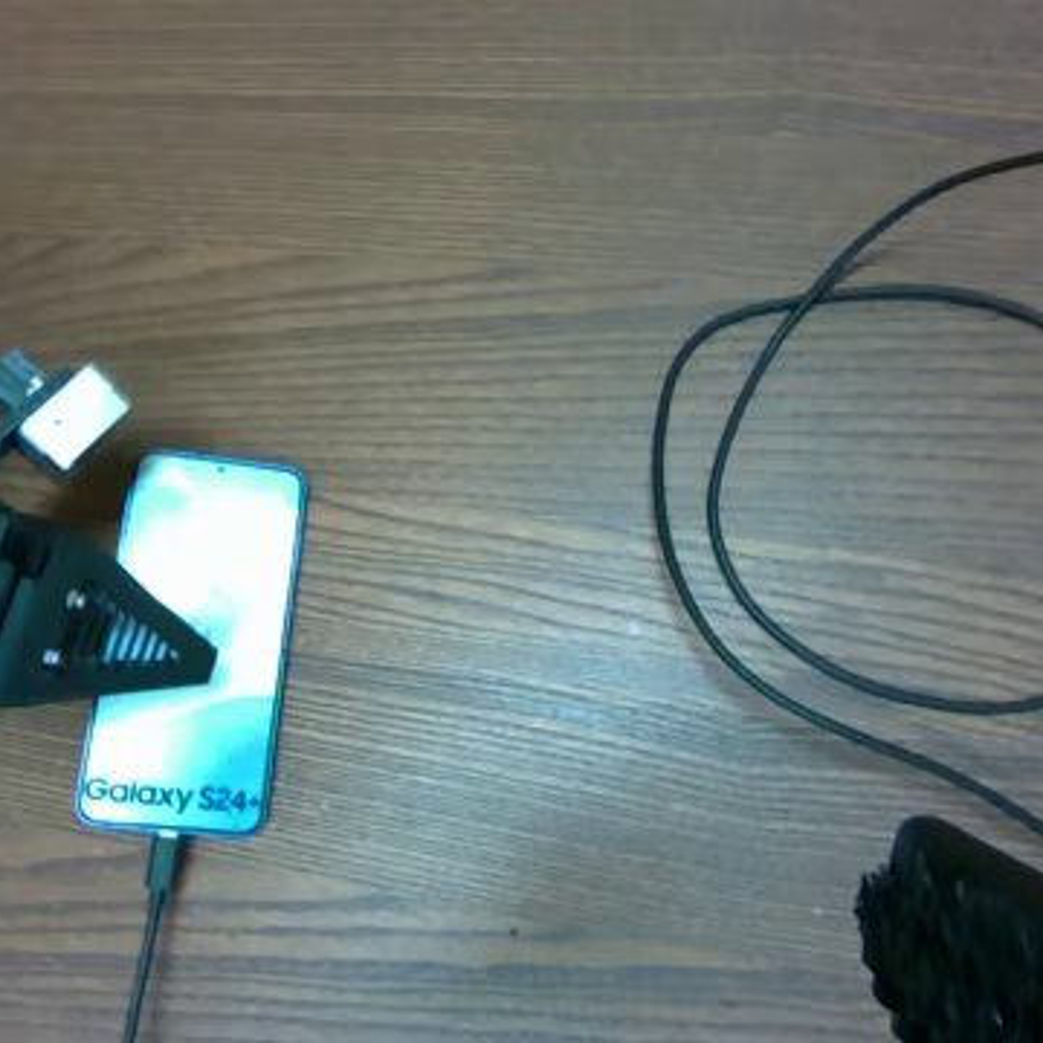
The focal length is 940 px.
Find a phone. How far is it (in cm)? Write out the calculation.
Location: (212, 534)
Edges: (169, 830), (215, 456)
Size in the image = sqrt((215 - 169)**2 + (830 - 456)**2) = 377 px
Physical size ~ 16.2 cm
Depth = focal length * physical size / size in the image = 940 * 16.2 / 377 = 40.4 cm
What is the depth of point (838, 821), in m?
0.362
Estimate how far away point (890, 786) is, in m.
0.362
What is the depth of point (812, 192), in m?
0.434
